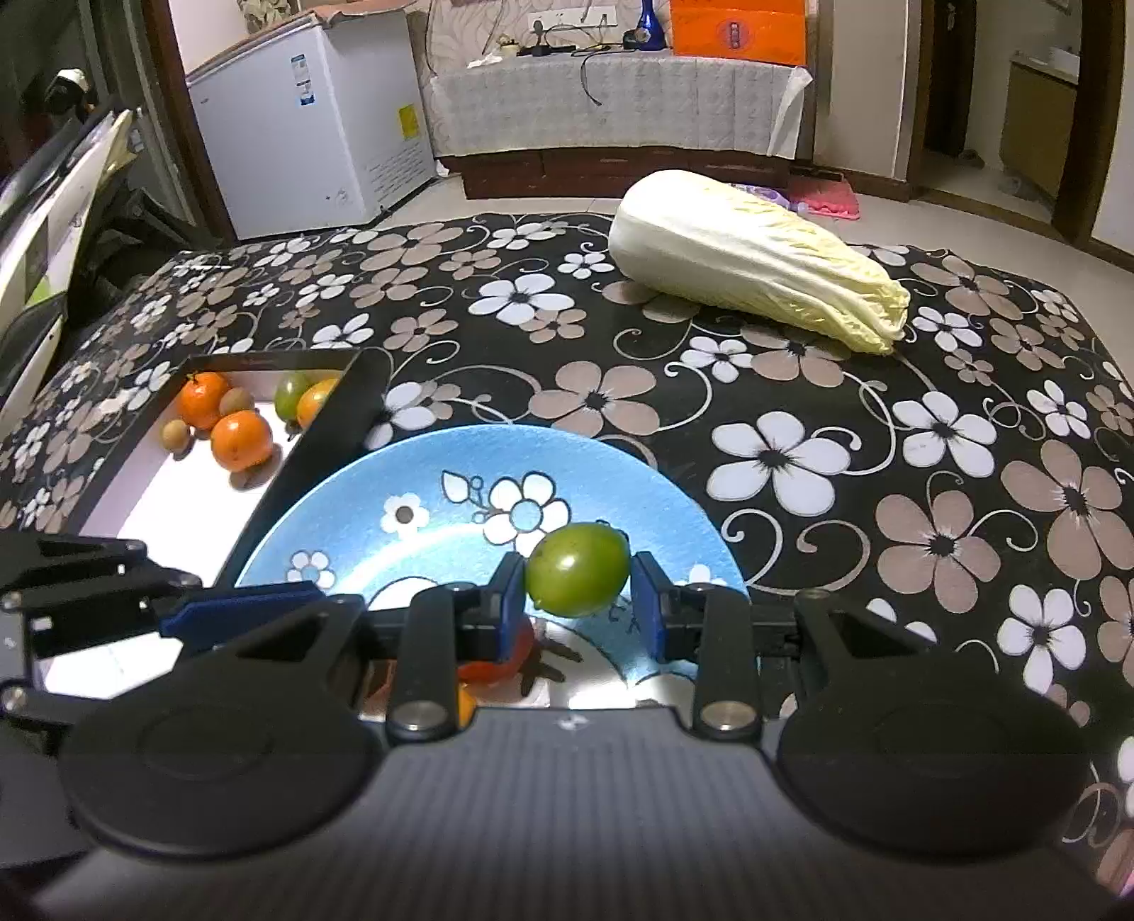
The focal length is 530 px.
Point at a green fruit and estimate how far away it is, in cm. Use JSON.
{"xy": [580, 567], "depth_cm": 13.9}
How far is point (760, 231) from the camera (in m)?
0.293
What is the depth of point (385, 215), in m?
1.841
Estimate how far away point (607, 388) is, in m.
0.302
